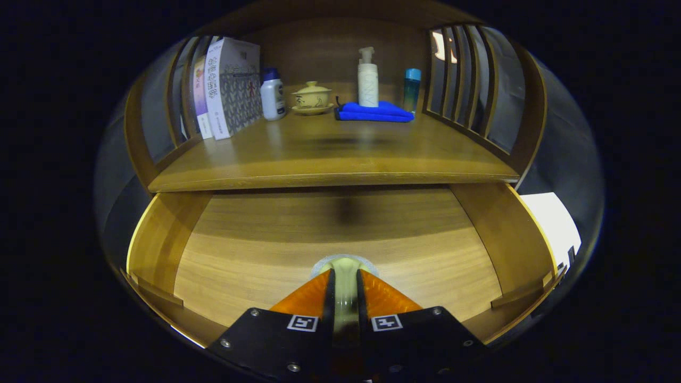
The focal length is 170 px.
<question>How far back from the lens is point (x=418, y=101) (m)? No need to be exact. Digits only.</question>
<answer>0.37</answer>
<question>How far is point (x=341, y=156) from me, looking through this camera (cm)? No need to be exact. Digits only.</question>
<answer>16</answer>
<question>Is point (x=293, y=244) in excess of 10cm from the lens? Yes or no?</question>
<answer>Yes</answer>
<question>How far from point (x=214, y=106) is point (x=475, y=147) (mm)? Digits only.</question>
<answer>423</answer>
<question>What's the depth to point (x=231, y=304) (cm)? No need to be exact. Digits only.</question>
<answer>13</answer>
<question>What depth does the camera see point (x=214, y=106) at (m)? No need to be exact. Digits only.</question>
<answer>0.18</answer>
